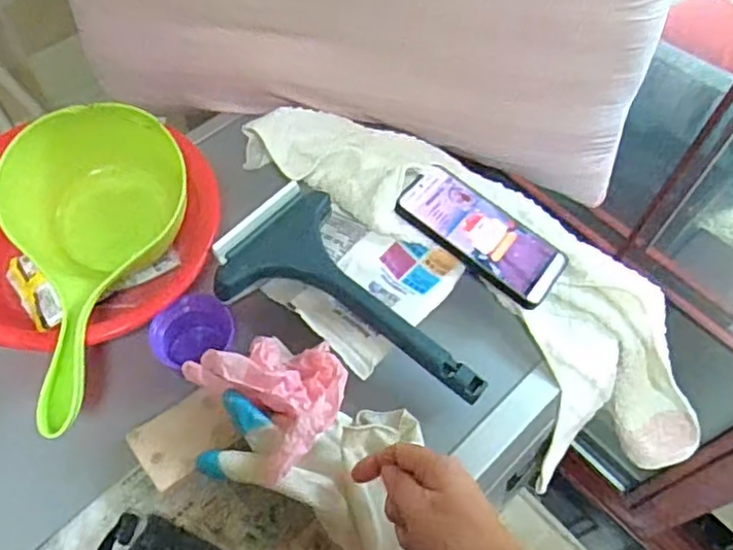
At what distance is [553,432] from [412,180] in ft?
0.891

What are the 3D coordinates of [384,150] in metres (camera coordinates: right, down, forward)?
(0.018, -0.126, 0.659)

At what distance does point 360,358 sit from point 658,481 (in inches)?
34.42

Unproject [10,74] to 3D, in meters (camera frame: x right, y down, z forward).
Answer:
(-0.556, -0.313, 0.991)

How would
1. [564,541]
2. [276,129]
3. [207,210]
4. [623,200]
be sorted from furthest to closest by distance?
1. [564,541]
2. [623,200]
3. [276,129]
4. [207,210]

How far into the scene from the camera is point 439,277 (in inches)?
23.60

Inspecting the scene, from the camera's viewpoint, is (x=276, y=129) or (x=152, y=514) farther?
(x=276, y=129)

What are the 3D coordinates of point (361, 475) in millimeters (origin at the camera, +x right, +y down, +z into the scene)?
(-4, 148, 480)

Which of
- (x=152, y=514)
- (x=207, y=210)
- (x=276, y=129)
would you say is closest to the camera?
(x=152, y=514)

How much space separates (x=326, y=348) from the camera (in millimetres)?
545

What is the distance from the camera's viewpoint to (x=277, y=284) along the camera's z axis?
590mm

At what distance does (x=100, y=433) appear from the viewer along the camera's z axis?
546 millimetres

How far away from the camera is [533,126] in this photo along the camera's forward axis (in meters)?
0.656

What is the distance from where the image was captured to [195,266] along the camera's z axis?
21.38 inches

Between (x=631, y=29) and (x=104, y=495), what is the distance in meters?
0.594

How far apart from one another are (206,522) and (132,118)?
0.352m

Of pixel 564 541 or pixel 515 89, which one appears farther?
pixel 564 541

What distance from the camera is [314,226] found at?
1.925 feet

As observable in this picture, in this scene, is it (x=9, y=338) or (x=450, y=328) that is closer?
(x=9, y=338)

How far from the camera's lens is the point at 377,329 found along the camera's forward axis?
559 mm

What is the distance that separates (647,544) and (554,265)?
959mm

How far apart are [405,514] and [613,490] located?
1.030 metres

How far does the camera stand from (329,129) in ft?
2.170
